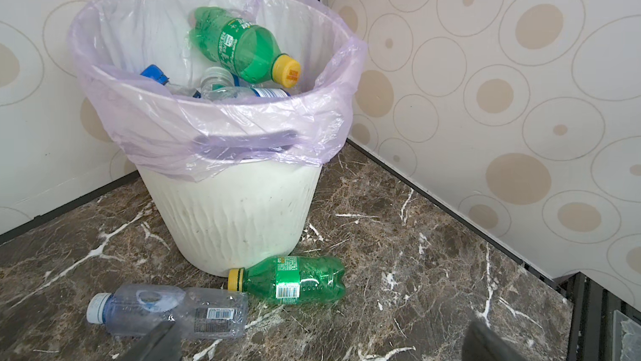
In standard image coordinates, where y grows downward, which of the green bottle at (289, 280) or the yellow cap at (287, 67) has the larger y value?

the green bottle

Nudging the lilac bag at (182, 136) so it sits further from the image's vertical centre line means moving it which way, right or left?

left

